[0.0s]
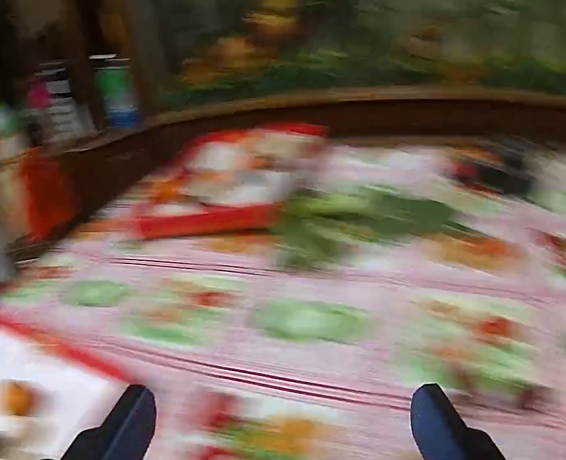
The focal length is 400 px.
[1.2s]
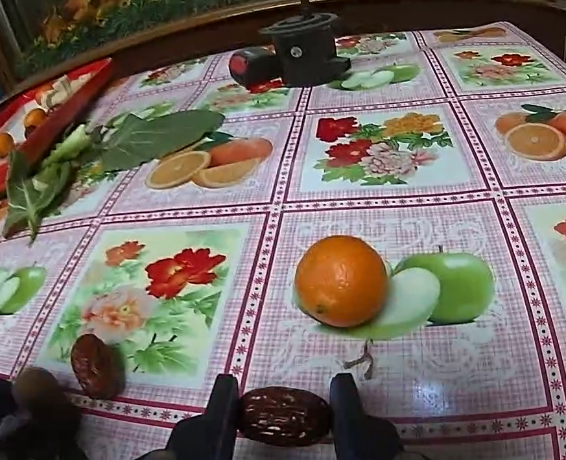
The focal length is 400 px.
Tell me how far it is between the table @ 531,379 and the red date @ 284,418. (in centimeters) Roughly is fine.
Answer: ~9 cm
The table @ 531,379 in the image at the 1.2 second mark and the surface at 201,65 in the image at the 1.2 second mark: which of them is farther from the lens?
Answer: the surface at 201,65 in the image at the 1.2 second mark
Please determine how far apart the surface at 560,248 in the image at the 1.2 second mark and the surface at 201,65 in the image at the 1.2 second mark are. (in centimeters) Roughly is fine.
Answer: ~44 cm
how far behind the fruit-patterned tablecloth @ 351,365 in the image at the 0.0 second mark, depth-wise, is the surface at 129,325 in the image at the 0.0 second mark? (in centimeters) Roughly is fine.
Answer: ~8 cm
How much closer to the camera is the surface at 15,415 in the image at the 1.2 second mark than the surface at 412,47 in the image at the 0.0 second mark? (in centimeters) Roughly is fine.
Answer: 102 cm
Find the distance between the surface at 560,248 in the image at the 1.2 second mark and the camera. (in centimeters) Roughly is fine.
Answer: ~15 cm
